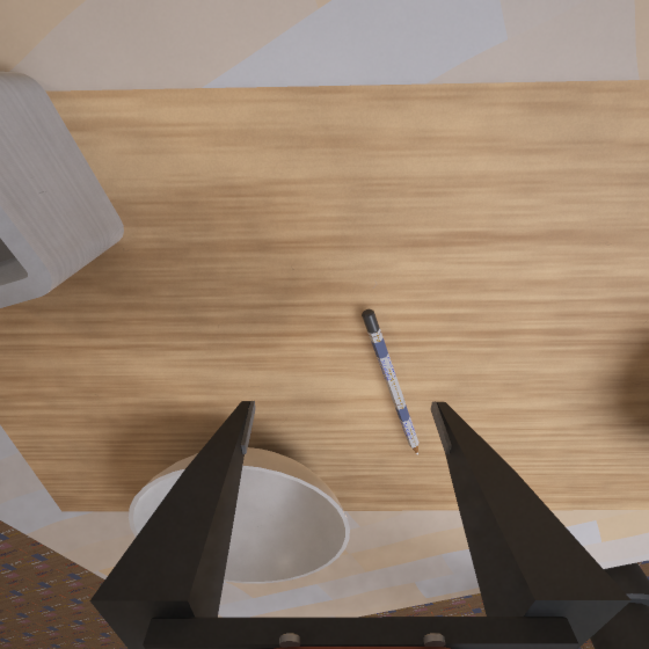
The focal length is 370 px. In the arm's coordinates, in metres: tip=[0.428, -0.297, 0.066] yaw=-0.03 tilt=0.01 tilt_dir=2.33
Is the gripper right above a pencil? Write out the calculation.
Pencil: pixel (389, 377)
Going straight down, the gripper lands at: (339, 334)
Error right in the image ≈ 0.030 m
Error up in the image ≈ -0.026 m
Image right, in the arm's axes = (cos(yaw), sin(yaw)) = (cos(-0.03), sin(-0.03)) = (1.000, -0.030)
Image up, in the arm's axes = (-sin(yaw), cos(yaw)) = (0.030, 1.000)
Move = error right × image right + error up × image up = 0.030 × (1.000, -0.030) + (-0.026) × (0.030, 1.000) = (0.029, -0.027) m
Target = tip + move = (0.428, -0.297) + (0.029, -0.027) = (0.457, -0.324) m
Distance to move = √(0.029² + (-0.027)²) = 0.040 m
Lined up (within 0.02 m)? 0.040 ≥ 0.02, so no
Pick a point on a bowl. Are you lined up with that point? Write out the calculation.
Bowl: pixel (267, 518)
Going straight down, the gripper lands at: (339, 334)
Error right in the image ≈ -0.056 m
Error up in the image ≈ -0.181 m
Image right, in the arm's axes = (cos(yaw), sin(yaw)) = (cos(-0.03), sin(-0.03)) = (1.000, -0.030)
Image up, in the arm's axes = (-sin(yaw), cos(yaw)) = (0.030, 1.000)
Move = error right × image right + error up × image up = -0.056 × (1.000, -0.030) + (-0.181) × (0.030, 1.000) = (-0.061, -0.179) m
Target = tip + move = (0.428, -0.297) + (-0.061, -0.179) = (0.367, -0.476) m
Distance to move = √((-0.061)² + (-0.179)²) = 0.189 m
Lined up (within 0.02 m)? 0.189 ≥ 0.02, so no
